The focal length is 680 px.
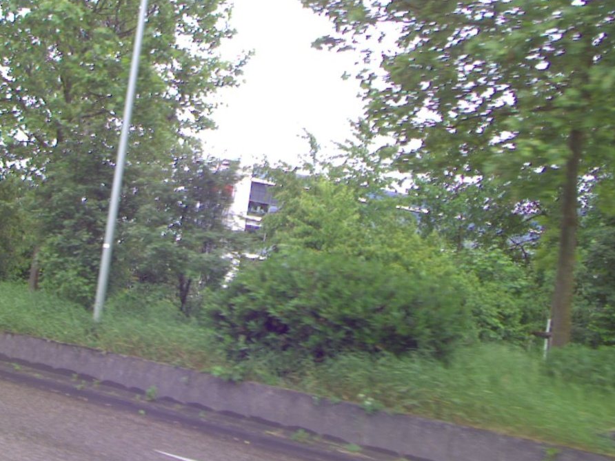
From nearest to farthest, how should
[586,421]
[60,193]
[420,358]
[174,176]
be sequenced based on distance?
1. [586,421]
2. [420,358]
3. [60,193]
4. [174,176]

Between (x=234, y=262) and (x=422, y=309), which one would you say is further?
(x=234, y=262)

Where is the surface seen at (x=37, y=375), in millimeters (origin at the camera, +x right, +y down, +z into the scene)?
(-4167, 2149, 9882)

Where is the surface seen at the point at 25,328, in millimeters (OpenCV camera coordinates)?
(-4683, 1551, 10674)

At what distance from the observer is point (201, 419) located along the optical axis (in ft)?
28.1

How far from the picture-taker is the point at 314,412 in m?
8.49

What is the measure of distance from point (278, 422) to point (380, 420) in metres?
1.32

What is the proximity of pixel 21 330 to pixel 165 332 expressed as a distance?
2842 mm

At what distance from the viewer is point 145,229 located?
10.5 m

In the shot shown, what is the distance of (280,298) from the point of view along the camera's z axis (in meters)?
9.27

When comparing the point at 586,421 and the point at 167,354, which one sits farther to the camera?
the point at 167,354

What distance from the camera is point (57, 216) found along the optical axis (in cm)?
1153

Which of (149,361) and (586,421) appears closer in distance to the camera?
(586,421)

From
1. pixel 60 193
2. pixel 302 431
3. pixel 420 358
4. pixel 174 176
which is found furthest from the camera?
pixel 174 176

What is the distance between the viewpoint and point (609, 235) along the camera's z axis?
2579cm

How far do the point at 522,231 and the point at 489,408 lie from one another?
104 feet

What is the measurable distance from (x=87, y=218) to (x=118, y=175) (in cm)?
119

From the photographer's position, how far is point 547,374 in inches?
359

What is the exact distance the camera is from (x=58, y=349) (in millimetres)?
10255

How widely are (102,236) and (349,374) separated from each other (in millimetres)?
5007

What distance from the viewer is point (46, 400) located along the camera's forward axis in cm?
852

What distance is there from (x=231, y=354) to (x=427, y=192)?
21.3 m

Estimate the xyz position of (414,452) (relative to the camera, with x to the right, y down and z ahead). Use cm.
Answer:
(120, 246, 798)
